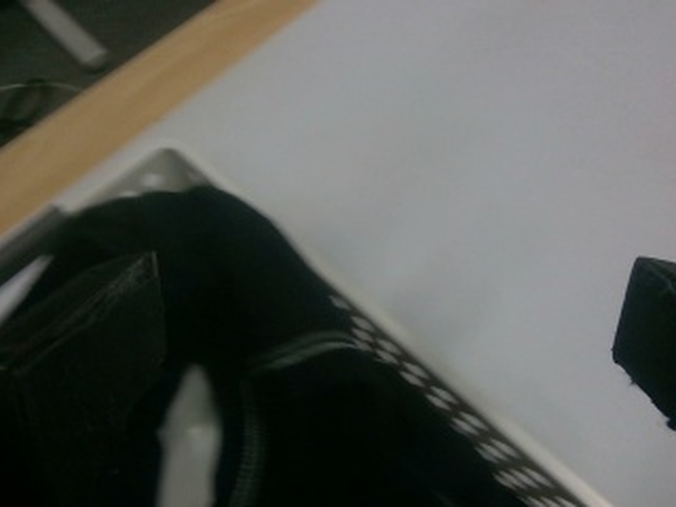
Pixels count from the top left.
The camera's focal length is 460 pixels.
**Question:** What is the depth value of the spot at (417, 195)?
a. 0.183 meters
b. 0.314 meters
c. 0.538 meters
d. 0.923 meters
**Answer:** b. 0.314 meters

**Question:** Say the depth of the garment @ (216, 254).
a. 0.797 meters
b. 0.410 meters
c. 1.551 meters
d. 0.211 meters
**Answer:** d. 0.211 meters

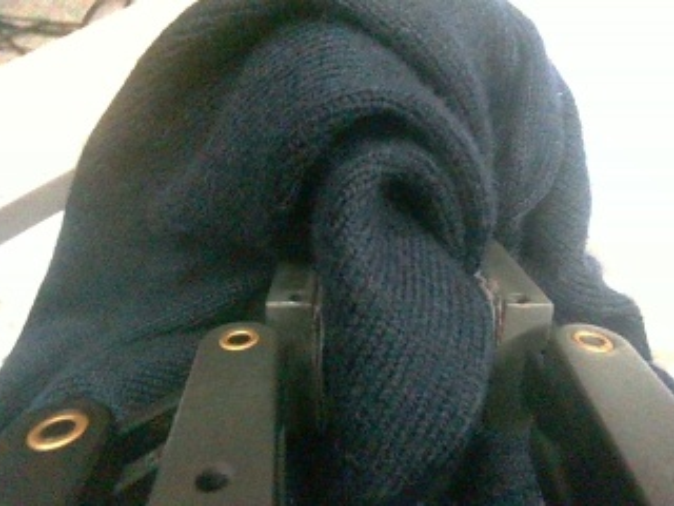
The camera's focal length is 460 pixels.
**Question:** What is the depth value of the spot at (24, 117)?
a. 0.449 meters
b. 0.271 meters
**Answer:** b. 0.271 meters

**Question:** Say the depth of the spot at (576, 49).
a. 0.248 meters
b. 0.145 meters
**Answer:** a. 0.248 meters

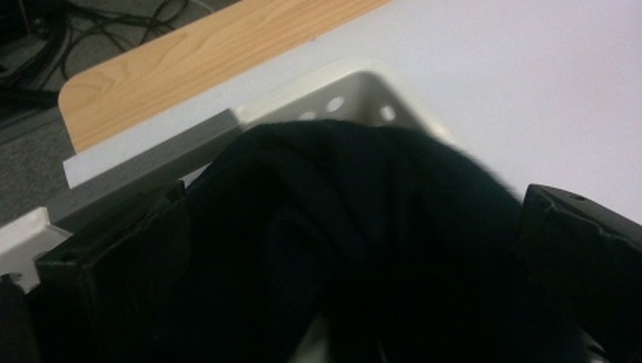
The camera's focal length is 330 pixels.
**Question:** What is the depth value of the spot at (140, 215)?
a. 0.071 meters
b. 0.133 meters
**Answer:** a. 0.071 meters

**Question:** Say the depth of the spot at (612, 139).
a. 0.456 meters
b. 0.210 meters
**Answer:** b. 0.210 meters

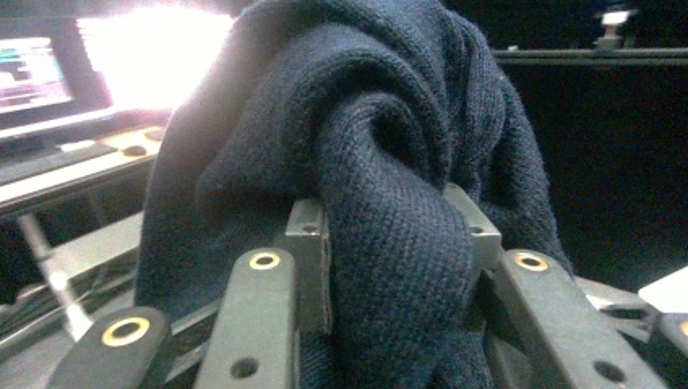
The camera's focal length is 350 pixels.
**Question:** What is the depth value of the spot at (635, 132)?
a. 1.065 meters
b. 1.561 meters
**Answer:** a. 1.065 meters

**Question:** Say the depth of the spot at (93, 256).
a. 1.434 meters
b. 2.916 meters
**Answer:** a. 1.434 meters

